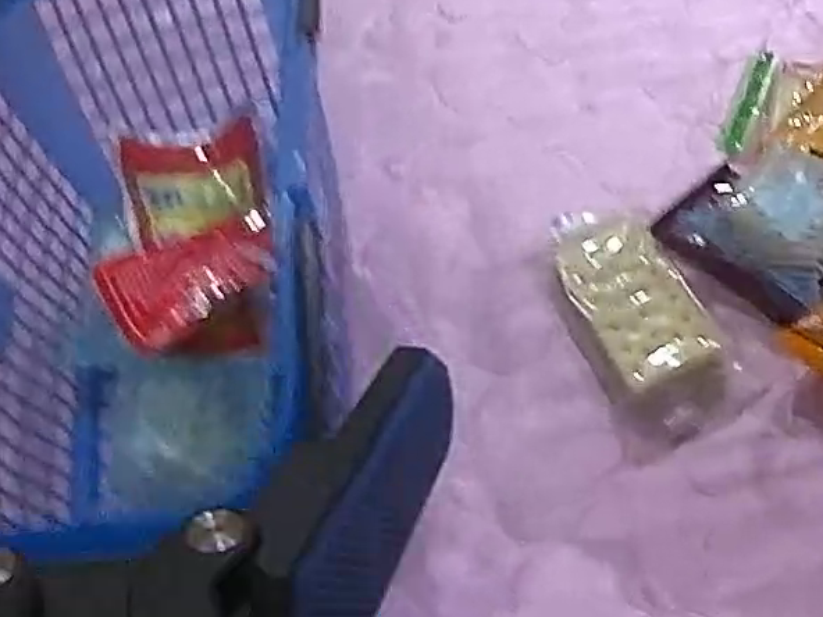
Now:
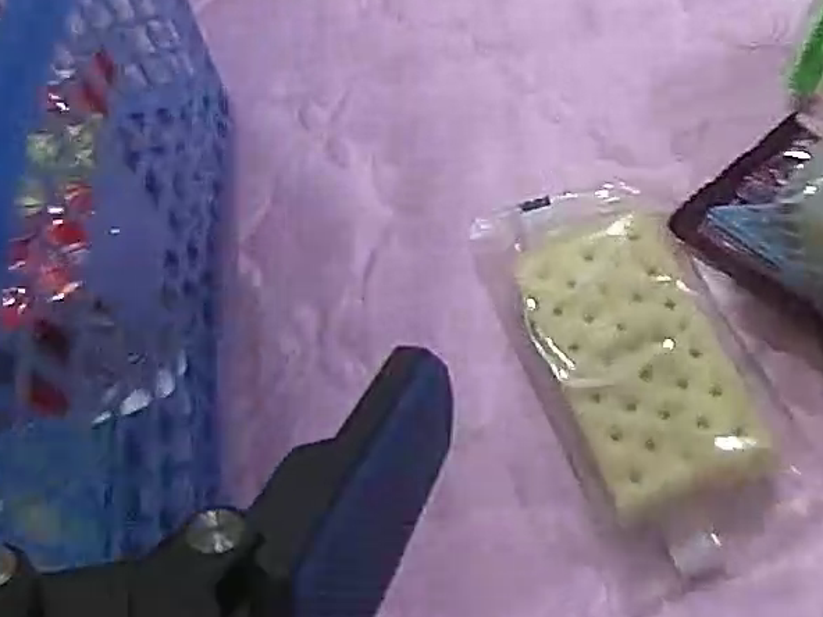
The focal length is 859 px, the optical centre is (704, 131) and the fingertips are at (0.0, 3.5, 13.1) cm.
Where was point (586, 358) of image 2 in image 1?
[605, 305]
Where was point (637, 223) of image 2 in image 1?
[630, 229]
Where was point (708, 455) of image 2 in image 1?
[685, 355]
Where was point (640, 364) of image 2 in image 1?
[638, 307]
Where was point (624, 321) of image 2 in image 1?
[627, 283]
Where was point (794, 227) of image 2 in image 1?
[729, 224]
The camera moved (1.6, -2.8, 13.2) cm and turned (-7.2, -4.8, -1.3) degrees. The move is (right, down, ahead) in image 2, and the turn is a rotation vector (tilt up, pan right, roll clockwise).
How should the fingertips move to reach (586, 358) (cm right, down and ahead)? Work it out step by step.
In image 1: (605, 305)
Lens distortion: small
Corrected for the turn = (605, 305) rotated by (7.2, 4.8, 1.3) degrees = (676, 193)
Parallax in y = 193 - 358 = -165 px
Pixels from centre = 193 - 131 = 62 px
Depth = (focal length * move down - pixels from centre * move ahead) / parallax = (859 * (-2.8) - 62 * 13.2) / (-165) = (-2405.2 - 818.4) / (-165) = -3223.6 / (-165) = 19.5 cm
Right of the camera ≈ -2.8 cm
Down from the camera ≈ 5.4 cm
From the fingertips = (right, down, depth) - fingertips = (-2.8, 5.4, 19.5) - (0.0, 3.5, 13.1) = (-2.8, 1.9, 6.4) cm
Would closing now pinch that exact spot? no
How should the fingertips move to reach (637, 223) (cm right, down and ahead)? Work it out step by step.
In image 1: (630, 229)
Lens distortion: small
Corrected for the turn = (630, 229) rotated by (7.2, 4.8, 1.3) degrees = (702, 120)
Parallax in y = 120 - 223 = -103 px
Pixels from centre = 120 - 131 = -11 px
Depth = (focal length * move down - pixels from centre * move ahead) / parallax = (859 * (-2.8) - (-11) * 13.2) / (-103) = (-2405.2 - (-145.2)) / (-103) = -2260 / (-103) = 21.9 cm
Right of the camera = (x - centre x) * depth / focal length = (637 - 704) * 21.9 / 859 = -1.7 cm
Down from the camera = (y - centre y) * depth / focal length = (223 - 131) * 21.9 / 859 = 2.3 cm
From the fingertips = (right, down, depth) - fingertips = (-1.7, 2.3, 21.9) - (0.0, 3.5, 13.1) = (-1.7, -1.2, 8.8) cm
Would closing now pinch that exact spot? no
